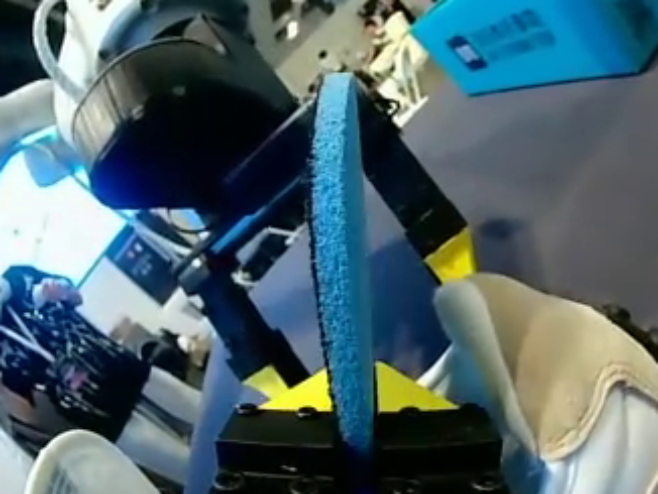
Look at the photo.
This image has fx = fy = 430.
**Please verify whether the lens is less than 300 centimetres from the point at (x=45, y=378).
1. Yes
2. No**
1

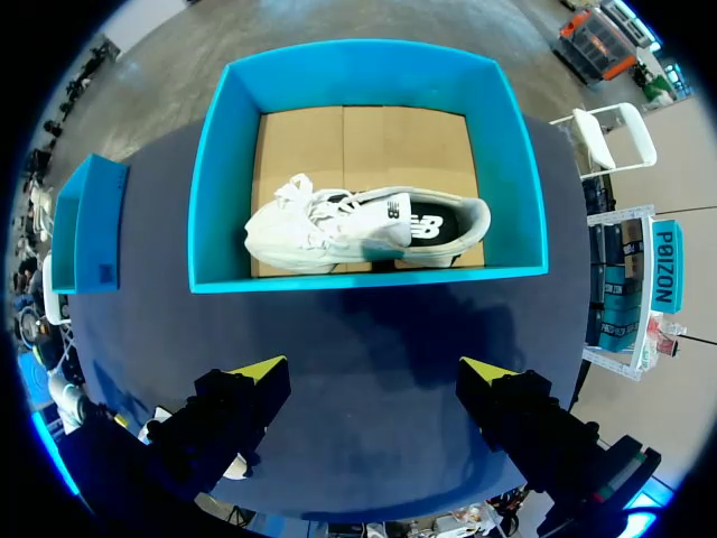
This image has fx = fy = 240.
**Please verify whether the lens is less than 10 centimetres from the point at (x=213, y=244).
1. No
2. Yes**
1

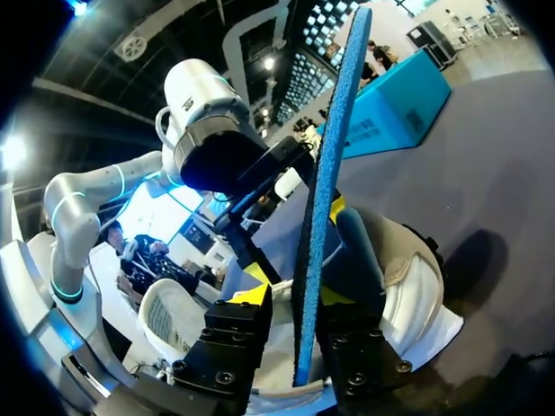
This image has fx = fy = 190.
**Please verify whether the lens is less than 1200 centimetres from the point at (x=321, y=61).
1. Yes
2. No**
1

